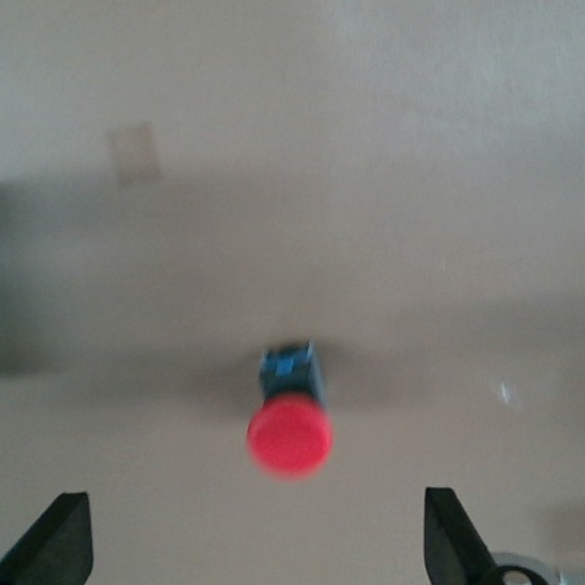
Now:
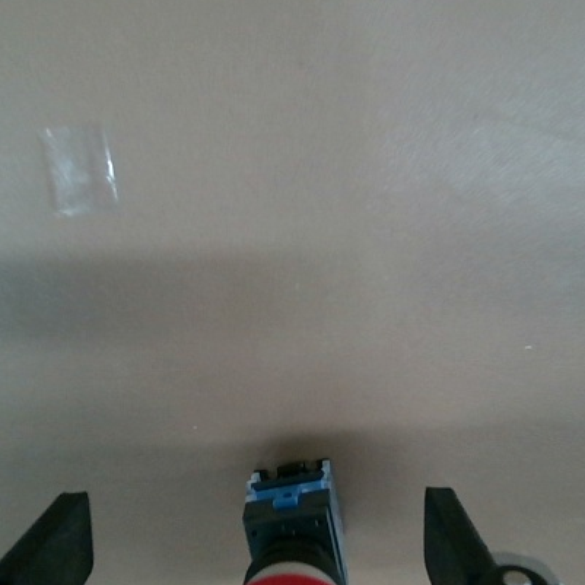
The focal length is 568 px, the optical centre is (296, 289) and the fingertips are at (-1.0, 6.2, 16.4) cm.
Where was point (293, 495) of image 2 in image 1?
[288, 367]
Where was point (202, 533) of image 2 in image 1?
[231, 395]
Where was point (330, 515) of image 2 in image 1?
[314, 375]
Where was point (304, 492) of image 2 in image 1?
[295, 364]
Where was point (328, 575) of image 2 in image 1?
[314, 403]
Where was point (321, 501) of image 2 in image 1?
[307, 368]
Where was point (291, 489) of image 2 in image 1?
[287, 361]
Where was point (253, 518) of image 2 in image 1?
[264, 379]
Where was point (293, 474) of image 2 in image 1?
[289, 351]
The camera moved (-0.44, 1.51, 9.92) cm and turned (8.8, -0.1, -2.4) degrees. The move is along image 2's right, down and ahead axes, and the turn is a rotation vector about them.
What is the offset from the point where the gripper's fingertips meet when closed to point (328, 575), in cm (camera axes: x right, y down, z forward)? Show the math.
Match in image 1: (314, 403)
Lens distortion: small
Without the rotation = (314, 403) rotated by (-8.8, 0.1, 2.4) degrees = (309, 498)
Disparity in y = 498 − 575 = -77 px
Pixels from centre = 498 − 289 = 209 px
Depth = (focal length × move down − pixels from centre × move ahead) / disparity = (568 × 1.51 − 209 × 9.92) / (-77) = (857.68 − 2073.28) / (-77) = -1215.6 / (-77) = 15.8 cm
Right of the camera = (x − centre x) × depth / focal length = (328 − 296) × 15.8 / 568 = 0.9 cm
Down from the camera = (y − centre y) × depth / focal length = (575 − 289) × 15.8 / 568 = 8.0 cm
Offset = (right, down, depth) − fingertips = (0.9, 8.0, 15.8) − (-1.0, 6.2, 16.4) = (1.9, 1.8, -0.6) cm
If I closed now, would that point be between the fingertips? maybe
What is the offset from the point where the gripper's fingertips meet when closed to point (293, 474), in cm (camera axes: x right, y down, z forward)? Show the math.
Match in image 1: (289, 351)
Lens distortion: small
Without the rotation = (289, 351) rotated by (-8.8, 0.1, 2.4) degrees = (285, 441)
Disparity in y = 441 − 474 = -33 px
Pixels from centre = 441 − 289 = 152 px
Depth = (focal length × move down − pixels from centre × move ahead) / disparity = (568 × 1.51 − 152 × 9.92) / (-33) = (857.68 − 1507.84) / (-33) = -650.16 / (-33) = 19.7 cm
Right of the camera = (x − centre x) × depth / focal length = (293 − 296) × 19.7 / 568 = -0.1 cm
Down from the camera = (y − centre y) × depth / focal length = (474 − 289) × 19.7 / 568 = 6.4 cm
Offset = (right, down, depth) − fingertips = (-0.1, 6.4, 19.7) − (-1.0, 6.2, 16.4) = (0.9, 0.2, 3.3) cm
If I closed now, would that point be between the fingertips? no
